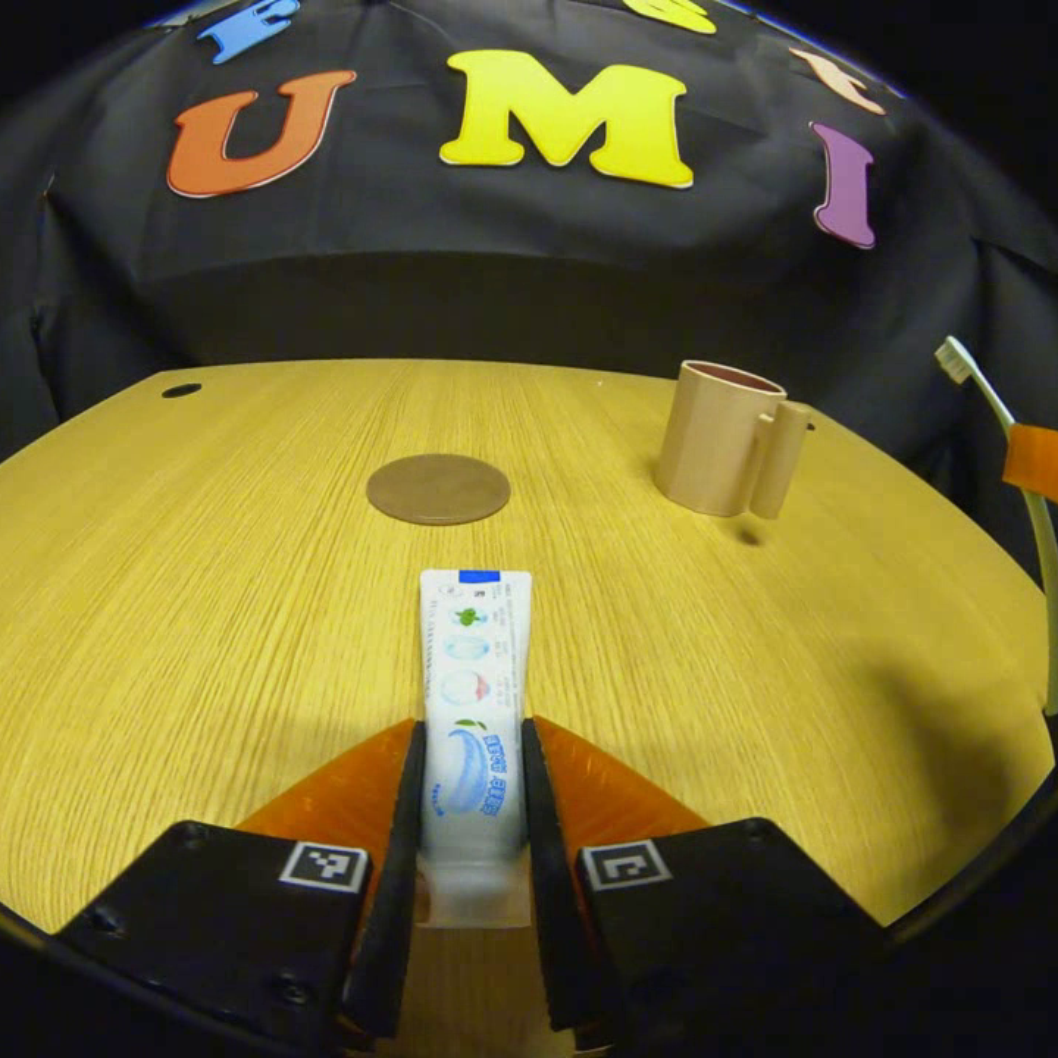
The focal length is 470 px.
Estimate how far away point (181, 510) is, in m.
0.258
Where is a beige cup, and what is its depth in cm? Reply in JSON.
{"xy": [714, 440], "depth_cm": 26.1}
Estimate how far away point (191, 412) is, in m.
0.402
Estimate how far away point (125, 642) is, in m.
0.169
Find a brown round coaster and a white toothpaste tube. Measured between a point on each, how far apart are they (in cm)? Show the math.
Brown round coaster: at (438, 488), depth ~ 29.3 cm
White toothpaste tube: at (472, 691), depth ~ 14.1 cm
Offset across the image ~ 9.3 cm
Depth offset = 29.3 - 14.1 = 15.2 cm
Total distance = sqrt(offset across the image**2 + depth offset**2) = sqrt(9.3**2 + 15.2**2) = 17.8 cm
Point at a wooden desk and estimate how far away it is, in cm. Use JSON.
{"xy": [131, 588], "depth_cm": 19.7}
